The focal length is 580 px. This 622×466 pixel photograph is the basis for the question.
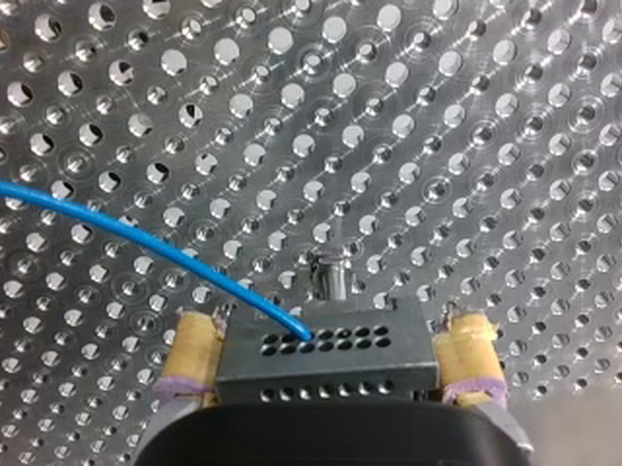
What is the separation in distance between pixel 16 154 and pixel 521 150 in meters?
0.196

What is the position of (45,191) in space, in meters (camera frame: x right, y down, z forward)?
(-0.106, -0.017, 0.238)

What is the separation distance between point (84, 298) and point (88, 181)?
5.8 cm

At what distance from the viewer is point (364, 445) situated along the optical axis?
8.1cm

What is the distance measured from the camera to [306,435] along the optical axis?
0.271ft

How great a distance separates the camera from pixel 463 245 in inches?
9.90

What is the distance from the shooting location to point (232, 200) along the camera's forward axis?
0.787 ft

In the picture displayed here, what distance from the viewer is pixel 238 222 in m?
0.244

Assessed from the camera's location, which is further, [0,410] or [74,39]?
[0,410]

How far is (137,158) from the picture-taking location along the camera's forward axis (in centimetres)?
23.2

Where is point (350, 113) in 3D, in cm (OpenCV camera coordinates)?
(1.5, -4.5, 22.3)

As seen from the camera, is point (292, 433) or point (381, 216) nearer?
point (292, 433)

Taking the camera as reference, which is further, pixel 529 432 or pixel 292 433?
pixel 529 432

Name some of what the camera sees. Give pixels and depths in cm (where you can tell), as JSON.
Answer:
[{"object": "grey connector block", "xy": [325, 350], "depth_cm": 12.0}, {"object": "cable", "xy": [107, 224]}]

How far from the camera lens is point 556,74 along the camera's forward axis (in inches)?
8.49

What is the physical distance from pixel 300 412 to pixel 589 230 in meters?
0.201

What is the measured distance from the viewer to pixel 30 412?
0.963ft

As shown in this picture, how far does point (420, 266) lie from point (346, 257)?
0.033m
